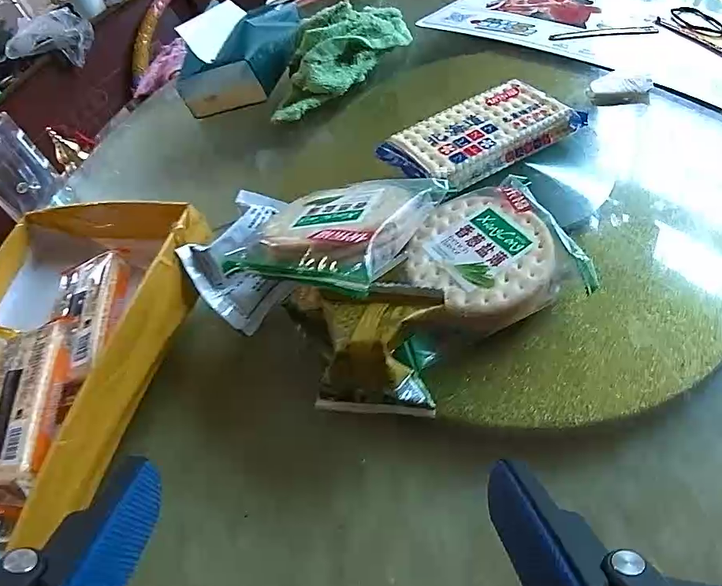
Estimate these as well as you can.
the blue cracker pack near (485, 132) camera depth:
11 in.
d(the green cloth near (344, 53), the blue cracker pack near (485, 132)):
7 in.
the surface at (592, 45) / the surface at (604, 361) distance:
12 in.
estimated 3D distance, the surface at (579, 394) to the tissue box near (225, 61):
15 in.
